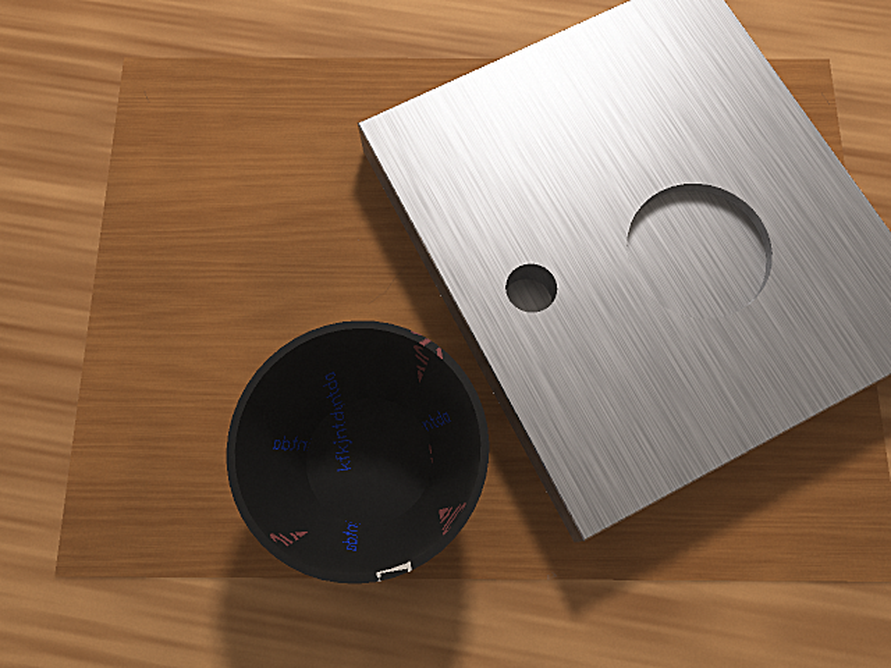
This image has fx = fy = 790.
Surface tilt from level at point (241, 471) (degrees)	77 deg
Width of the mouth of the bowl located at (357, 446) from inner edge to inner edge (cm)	7.6 cm
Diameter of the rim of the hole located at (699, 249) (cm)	5.2 cm
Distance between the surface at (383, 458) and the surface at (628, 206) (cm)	12.7 cm
